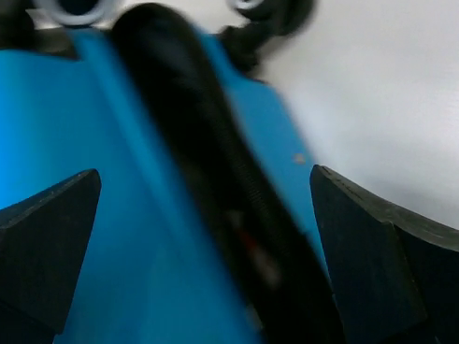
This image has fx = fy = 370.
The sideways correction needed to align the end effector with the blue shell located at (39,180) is 0.066m left.
